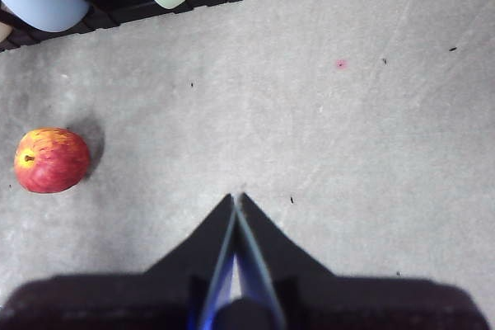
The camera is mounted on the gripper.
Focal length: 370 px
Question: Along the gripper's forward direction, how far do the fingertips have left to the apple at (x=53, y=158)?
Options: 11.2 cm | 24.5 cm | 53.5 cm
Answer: 24.5 cm

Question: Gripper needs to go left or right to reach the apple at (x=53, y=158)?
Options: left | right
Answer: left

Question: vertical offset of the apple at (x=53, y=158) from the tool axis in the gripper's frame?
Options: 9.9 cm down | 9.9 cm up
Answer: 9.9 cm down

